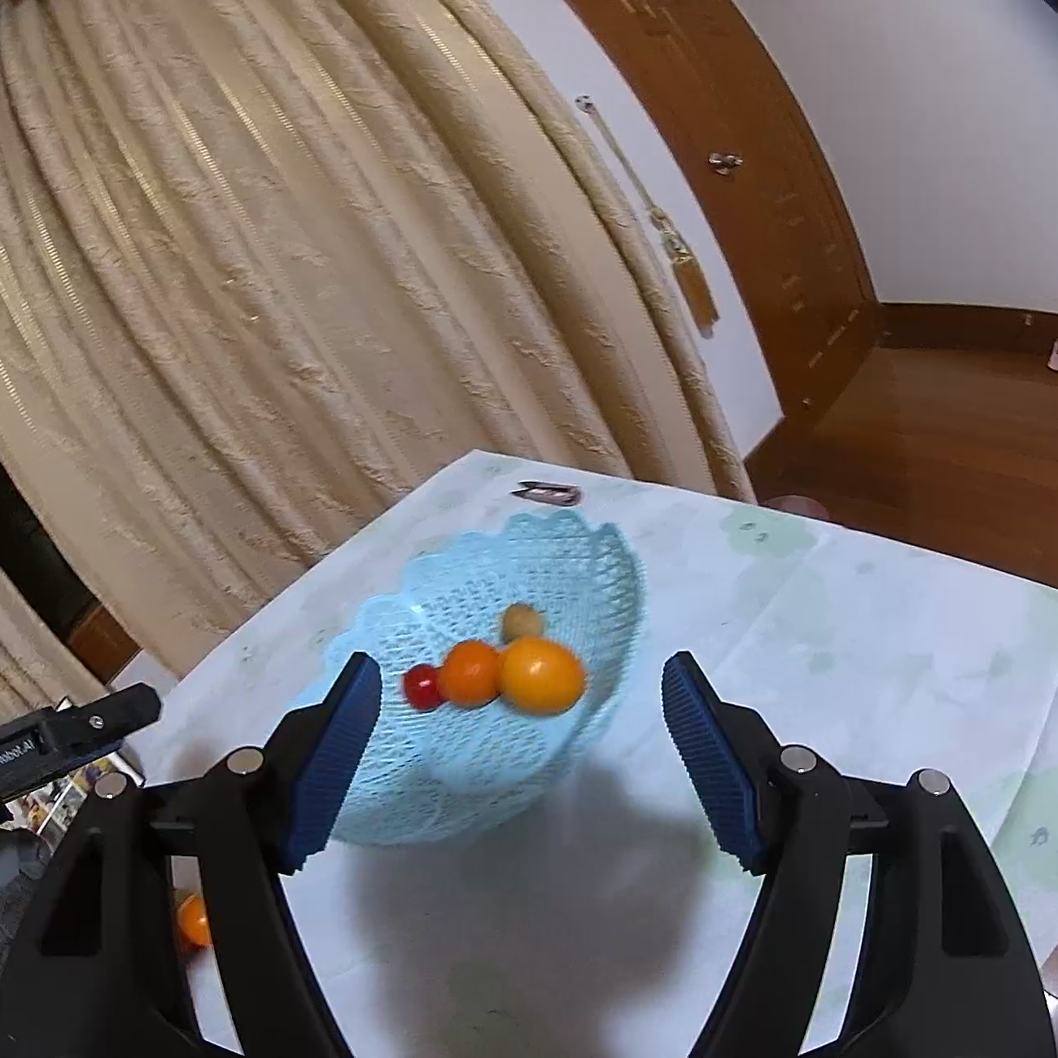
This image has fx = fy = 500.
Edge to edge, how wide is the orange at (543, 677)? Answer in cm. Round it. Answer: 4 cm
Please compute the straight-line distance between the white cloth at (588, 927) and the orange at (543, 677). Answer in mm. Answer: 121 mm
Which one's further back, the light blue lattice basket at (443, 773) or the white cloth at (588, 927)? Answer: the light blue lattice basket
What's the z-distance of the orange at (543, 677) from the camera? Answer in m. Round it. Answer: 0.24 m
